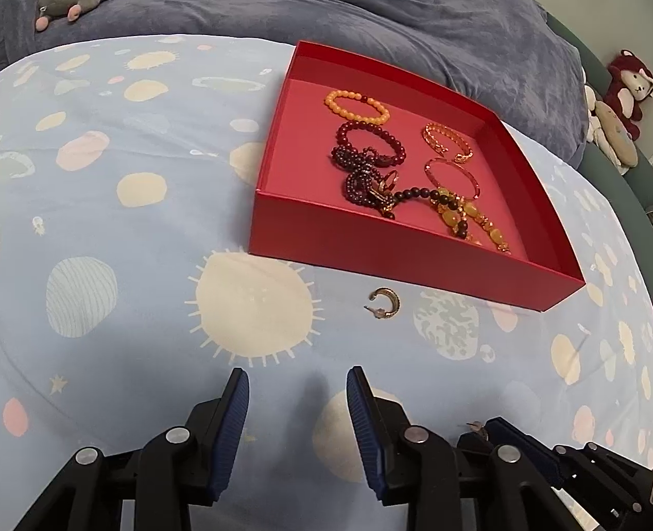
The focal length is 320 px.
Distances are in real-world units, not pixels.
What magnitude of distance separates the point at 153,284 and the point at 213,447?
0.10 metres

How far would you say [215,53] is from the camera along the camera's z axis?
0.31 meters

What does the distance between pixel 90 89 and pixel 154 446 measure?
0.35m

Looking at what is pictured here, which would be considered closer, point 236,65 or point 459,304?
point 459,304

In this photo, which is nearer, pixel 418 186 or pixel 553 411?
pixel 553 411

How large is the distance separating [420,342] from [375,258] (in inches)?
2.16

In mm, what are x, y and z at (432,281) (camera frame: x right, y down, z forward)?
(65, 9, 187)

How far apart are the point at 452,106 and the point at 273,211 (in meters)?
0.29

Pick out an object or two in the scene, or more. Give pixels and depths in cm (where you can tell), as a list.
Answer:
- red box (398, 256): 16.8 cm
- blue blanket (347, 14)

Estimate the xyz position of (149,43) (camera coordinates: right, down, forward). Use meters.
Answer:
(-0.234, -0.321, 0.311)

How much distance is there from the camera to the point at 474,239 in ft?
0.77

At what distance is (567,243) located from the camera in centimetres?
20.5

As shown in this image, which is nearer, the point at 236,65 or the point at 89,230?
the point at 89,230

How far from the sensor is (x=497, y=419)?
0.469ft

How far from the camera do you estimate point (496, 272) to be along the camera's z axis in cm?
17.5

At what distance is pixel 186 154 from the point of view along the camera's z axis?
0.20m

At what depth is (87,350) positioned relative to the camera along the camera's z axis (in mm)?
115

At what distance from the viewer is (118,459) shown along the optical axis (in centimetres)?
6.2
